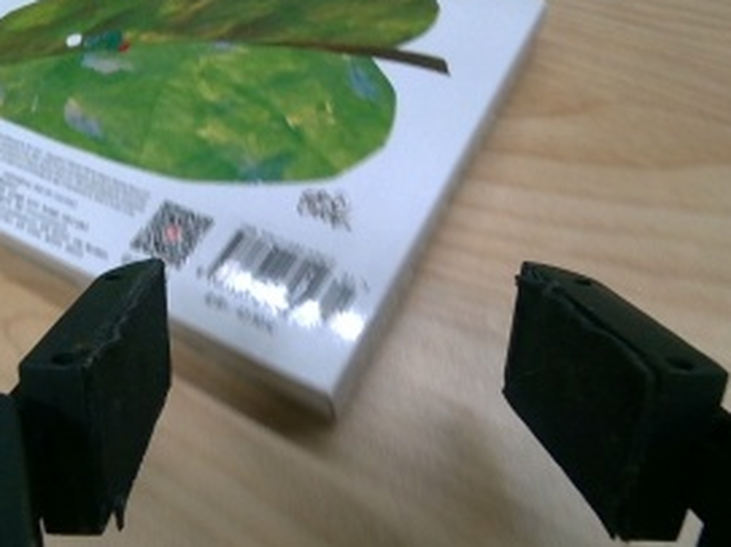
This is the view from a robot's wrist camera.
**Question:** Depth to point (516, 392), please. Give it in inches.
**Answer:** Point (516, 392) lies at roughly 3.8 in from the camera.

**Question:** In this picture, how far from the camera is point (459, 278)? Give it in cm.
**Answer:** Seen from the camera, point (459, 278) lies at a depth of 14.0 cm.

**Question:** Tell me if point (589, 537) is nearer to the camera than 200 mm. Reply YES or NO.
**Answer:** YES

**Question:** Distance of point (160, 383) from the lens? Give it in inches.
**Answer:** In camera coordinates, point (160, 383) has a depth of 3.4 in.

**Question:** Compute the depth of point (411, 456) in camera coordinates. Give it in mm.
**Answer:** The depth of point (411, 456) is 118 mm.

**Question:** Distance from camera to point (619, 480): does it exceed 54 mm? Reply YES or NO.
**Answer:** YES

